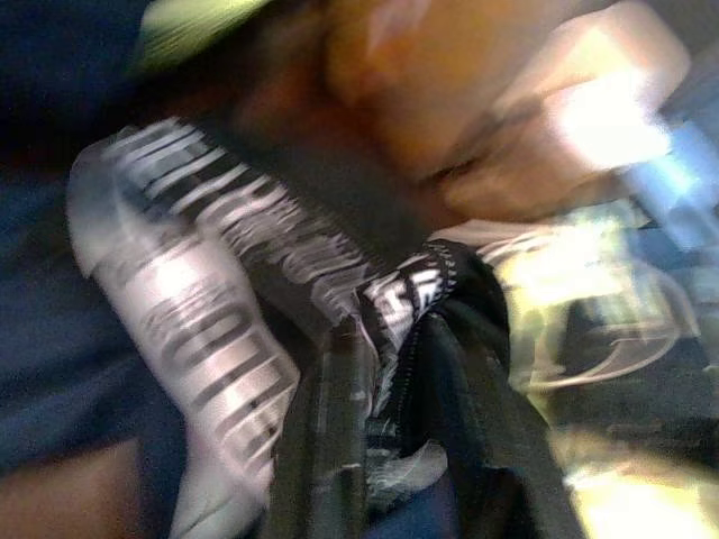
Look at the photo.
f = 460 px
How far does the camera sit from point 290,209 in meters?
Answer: 0.199
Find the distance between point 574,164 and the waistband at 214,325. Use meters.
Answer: 0.364
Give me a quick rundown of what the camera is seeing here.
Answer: Dark gripper fingers reach in from the bottom, up against a black piece of fabric with white lettering. To the left are more lettered bands, one black and one pale grey or white, next to dark blue material. The background is a smear of orange, tan and bright patches, too blurred to make out.
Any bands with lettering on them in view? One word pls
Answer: Yes
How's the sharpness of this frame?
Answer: Poor, there's heavy motion blur over most of it.
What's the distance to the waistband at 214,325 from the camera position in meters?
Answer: 0.177
